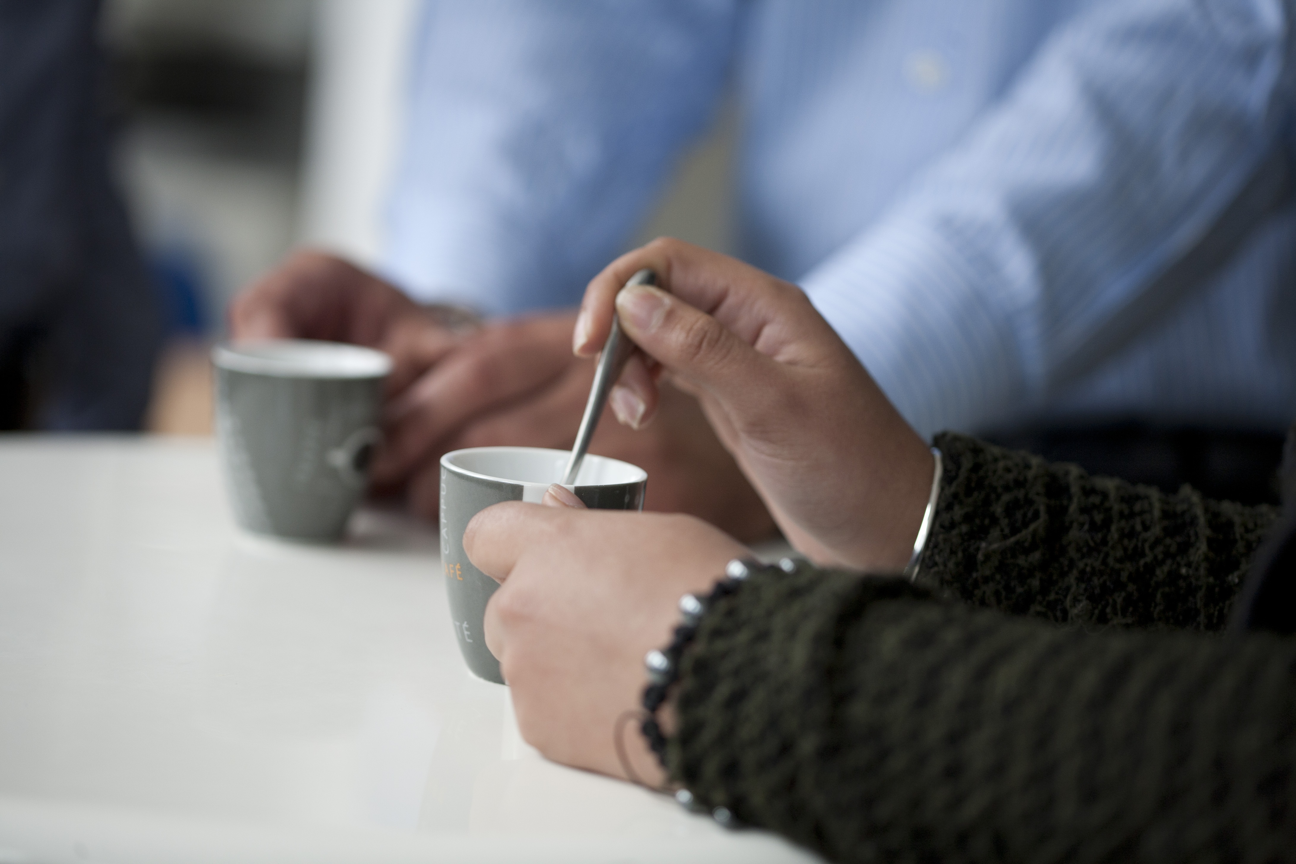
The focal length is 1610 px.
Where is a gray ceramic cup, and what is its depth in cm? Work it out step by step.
Position in the image: (498, 486)
Edge pixels: (451, 621), (568, 452)
Apparent size = sqrt((568 - 451)^2 + (621 - 452)^2) = 206 px
Real size: about 6.3 cm
Depth = focal length * real size / apparent size = 1610 * 6.3 / 206 = 49.2 cm
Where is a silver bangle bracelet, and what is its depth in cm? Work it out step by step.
Position in the image: (925, 521)
Edge pixels: (910, 581), (940, 451)
Apparent size = sqrt((940 - 910)^2 + (581 - 451)^2) = 133 px
Real size: about 4.4 cm
Depth = focal length * real size / apparent size = 1610 * 4.4 / 133 = 53.3 cm
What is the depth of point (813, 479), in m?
0.546
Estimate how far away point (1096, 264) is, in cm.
74.5
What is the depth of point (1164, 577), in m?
0.509
